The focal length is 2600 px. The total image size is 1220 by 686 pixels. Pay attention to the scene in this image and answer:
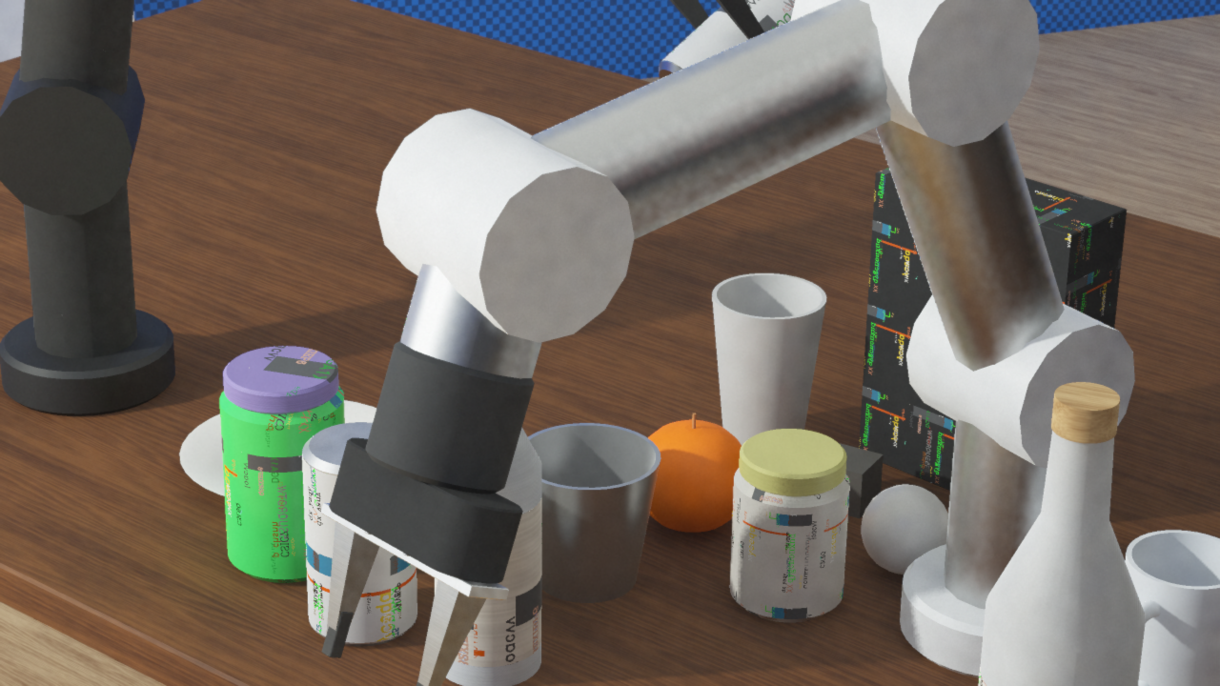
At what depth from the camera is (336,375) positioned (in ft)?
5.25

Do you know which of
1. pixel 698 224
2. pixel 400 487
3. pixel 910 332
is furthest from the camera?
pixel 698 224

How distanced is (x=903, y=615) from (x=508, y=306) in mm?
439

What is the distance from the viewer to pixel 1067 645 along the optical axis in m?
1.21

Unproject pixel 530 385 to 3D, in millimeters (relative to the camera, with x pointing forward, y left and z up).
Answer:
(1288, 39, -21)

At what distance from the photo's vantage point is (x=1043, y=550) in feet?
4.00

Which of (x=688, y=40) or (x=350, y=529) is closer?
(x=350, y=529)

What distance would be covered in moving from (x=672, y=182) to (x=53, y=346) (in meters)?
0.70

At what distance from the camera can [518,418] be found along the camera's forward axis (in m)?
1.29

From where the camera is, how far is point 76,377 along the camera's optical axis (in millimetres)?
1822

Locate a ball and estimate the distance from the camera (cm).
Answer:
(903, 526), 161.8 cm

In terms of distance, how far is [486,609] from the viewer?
4.918ft

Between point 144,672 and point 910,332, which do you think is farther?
point 910,332

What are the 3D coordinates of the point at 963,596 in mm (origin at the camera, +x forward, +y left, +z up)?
(1551, -211, -152)

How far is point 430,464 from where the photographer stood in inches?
49.86

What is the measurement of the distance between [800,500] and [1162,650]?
23.0 cm

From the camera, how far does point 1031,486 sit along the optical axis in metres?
1.51

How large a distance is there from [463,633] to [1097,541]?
12.20 inches
